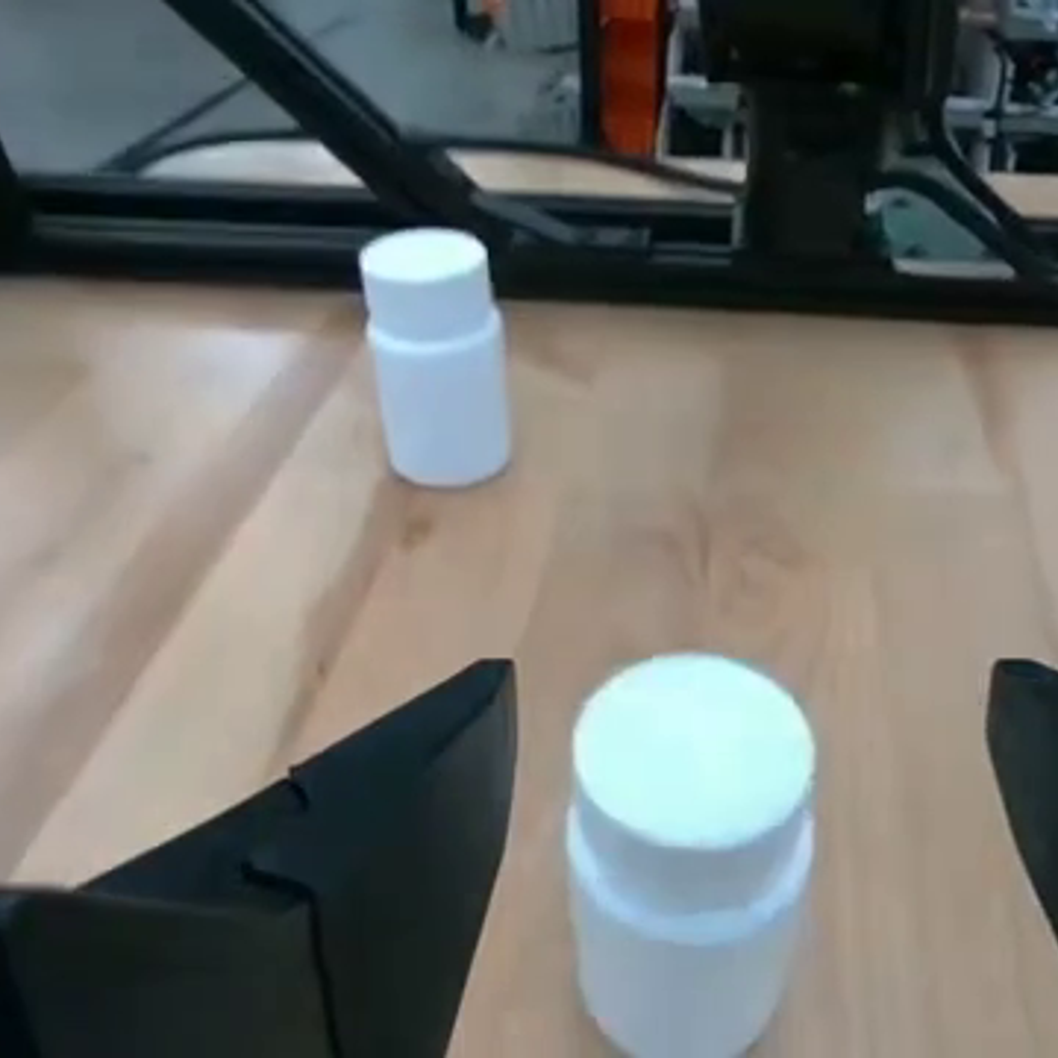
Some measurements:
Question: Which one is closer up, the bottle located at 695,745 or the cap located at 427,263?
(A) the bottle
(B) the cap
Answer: A

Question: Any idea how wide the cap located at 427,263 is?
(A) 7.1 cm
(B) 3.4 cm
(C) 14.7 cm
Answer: B

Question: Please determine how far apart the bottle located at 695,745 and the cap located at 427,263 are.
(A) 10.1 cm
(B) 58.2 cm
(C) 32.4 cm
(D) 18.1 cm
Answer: D

